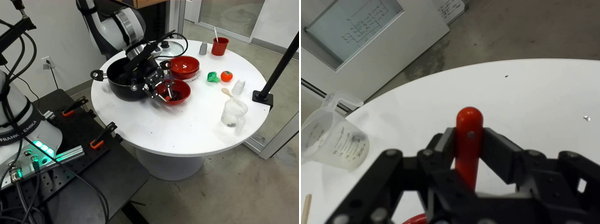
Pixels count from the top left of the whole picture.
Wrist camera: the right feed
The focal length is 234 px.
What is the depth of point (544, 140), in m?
0.24
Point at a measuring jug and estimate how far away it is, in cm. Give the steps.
Pixel: (344, 143)
Endpoints: (330, 165), (335, 93)
Size in the image = √((335 - 330)² + (165 - 93)²) = 72 px
Physical size ≈ 11.3 cm
Distance from the camera = focal length · physical size / size in the image = 234 · 11.3 / 72 = 36.7 cm
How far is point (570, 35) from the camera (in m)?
1.10
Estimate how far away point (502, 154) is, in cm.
13.4
